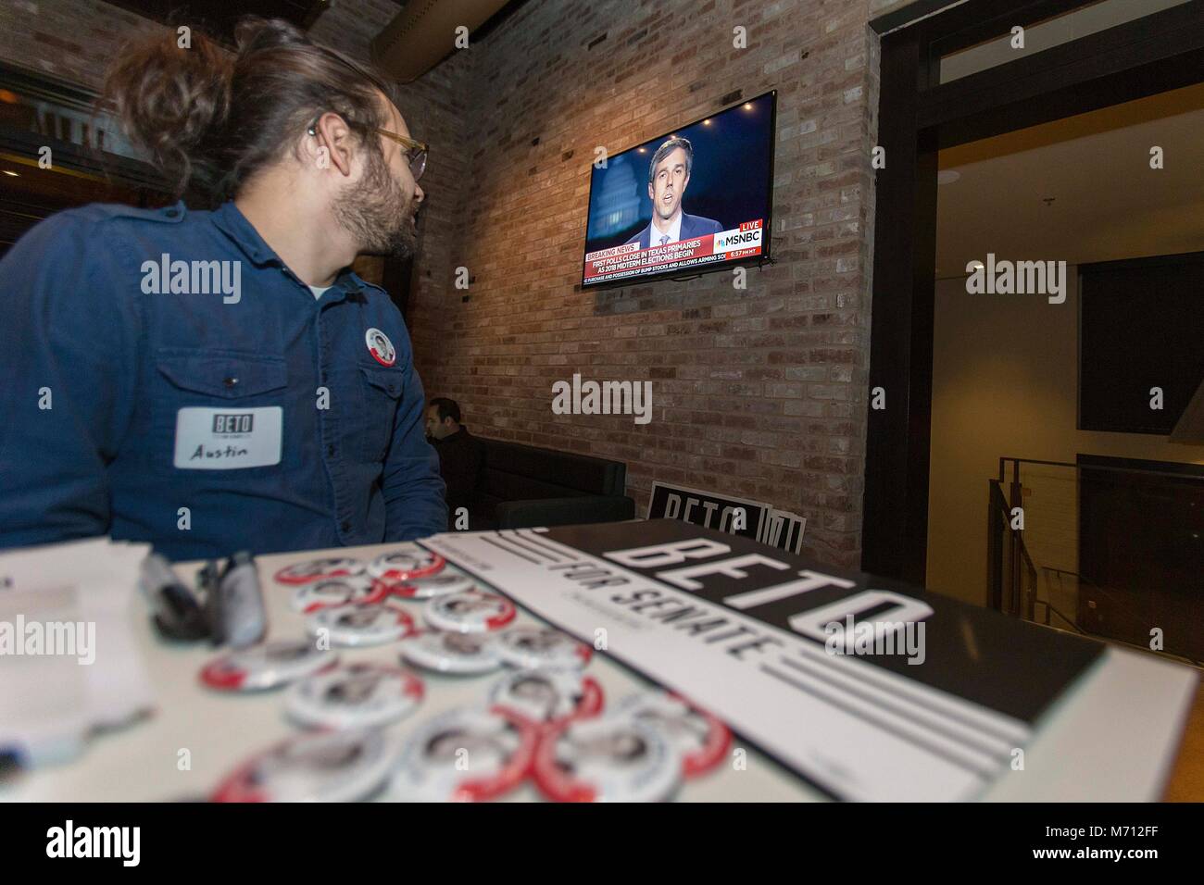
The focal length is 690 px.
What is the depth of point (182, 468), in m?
0.532
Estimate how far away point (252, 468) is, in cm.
56.0
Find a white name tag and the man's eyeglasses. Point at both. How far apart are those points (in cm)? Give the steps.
White name tag: pixel (228, 437), depth: about 54.6 cm
Man's eyeglasses: pixel (406, 143), depth: about 73.7 cm
Difference across the image: about 32.6 cm
Depth difference = 73.7 - 54.6 = 19.1 cm
Distance = sqrt(difference across the image^2 + depth difference^2) = sqrt(32.6^2 + 19.1^2) = 37.8 cm
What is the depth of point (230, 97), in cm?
65.7
